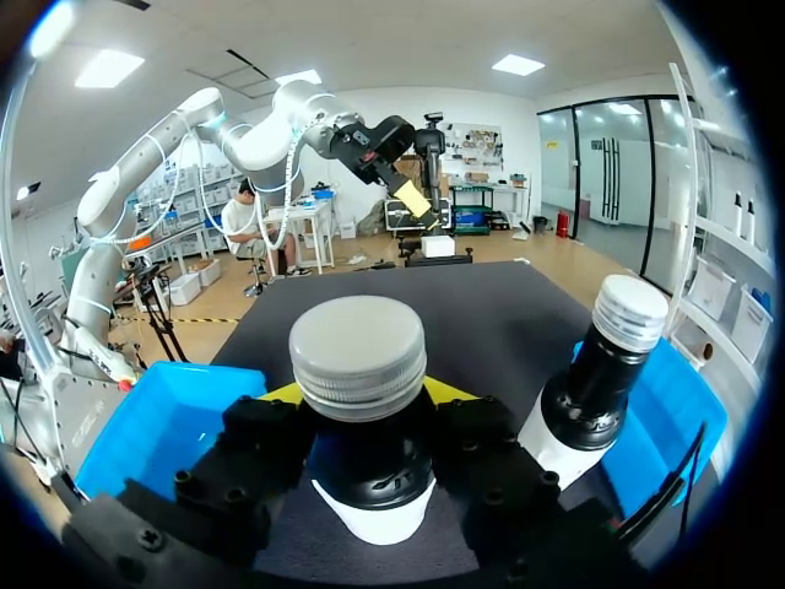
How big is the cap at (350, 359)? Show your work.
True size ≈ 4.0 cm
Edges: (293, 365), (424, 352)
Size in the image = √((424 − 293)² + (365 − 352)²) = 132 px
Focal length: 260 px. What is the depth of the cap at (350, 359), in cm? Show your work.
Distance = focal length × true size / size in the image = 260 × 4.0 / 132 = 7.9 cm
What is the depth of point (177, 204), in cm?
365.0
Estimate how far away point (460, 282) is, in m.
0.547
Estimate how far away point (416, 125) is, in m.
3.589
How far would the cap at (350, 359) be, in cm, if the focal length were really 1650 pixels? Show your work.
Distance = focal length × true size / size in the image = 1650 × 4.0 / 132 = 50.0 cm
